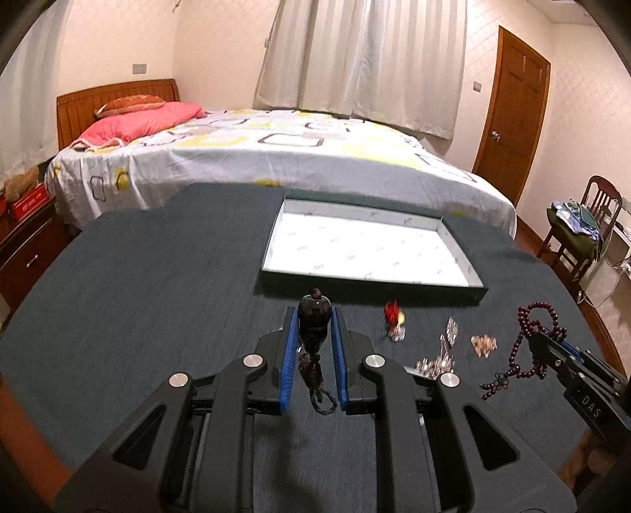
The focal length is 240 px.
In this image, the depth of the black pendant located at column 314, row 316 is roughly 11.2 centimeters.
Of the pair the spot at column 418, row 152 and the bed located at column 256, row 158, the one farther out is the spot at column 418, row 152.
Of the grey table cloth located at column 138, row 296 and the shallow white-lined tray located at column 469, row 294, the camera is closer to the grey table cloth.
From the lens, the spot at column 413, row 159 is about 71.8 centimeters away.
